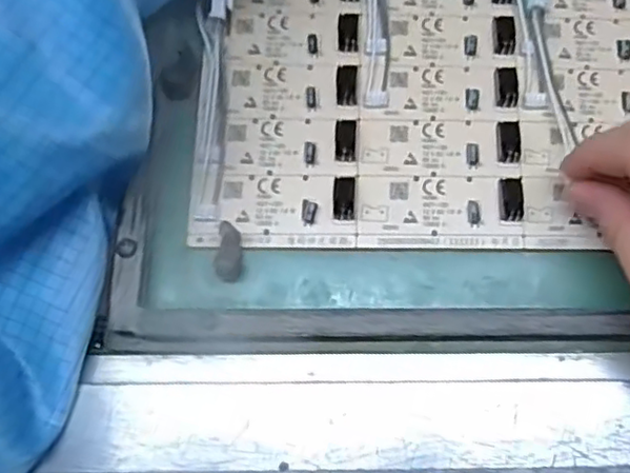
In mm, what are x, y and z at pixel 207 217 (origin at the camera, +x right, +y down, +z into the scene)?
(-40, -8, 264)

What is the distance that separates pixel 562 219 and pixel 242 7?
16.0 centimetres

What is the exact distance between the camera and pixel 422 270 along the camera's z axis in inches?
9.79

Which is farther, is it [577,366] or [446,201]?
[446,201]

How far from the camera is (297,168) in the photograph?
264 mm

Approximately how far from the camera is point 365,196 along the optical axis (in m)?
0.26

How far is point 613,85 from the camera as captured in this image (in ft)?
0.85

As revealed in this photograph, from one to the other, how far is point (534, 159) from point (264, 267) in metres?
0.12

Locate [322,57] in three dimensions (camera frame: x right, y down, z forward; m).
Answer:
(0.004, -0.075, 0.274)

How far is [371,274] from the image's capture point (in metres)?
0.25

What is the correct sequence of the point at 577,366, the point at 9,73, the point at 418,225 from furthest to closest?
1. the point at 418,225
2. the point at 577,366
3. the point at 9,73

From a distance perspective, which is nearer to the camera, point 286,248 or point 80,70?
point 80,70

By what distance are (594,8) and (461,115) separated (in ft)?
0.26

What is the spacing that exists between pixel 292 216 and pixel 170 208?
1.84 inches

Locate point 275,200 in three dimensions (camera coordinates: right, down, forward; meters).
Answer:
(-0.014, -0.014, 0.262)

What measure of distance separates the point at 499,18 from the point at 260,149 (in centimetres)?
11.5

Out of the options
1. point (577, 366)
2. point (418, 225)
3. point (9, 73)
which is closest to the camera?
point (9, 73)

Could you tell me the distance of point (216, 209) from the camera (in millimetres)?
264

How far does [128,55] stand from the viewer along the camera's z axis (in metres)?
0.21

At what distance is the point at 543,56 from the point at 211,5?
136 mm

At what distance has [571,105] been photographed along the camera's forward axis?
257mm

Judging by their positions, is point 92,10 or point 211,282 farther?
point 211,282

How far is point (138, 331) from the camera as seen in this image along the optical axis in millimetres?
247
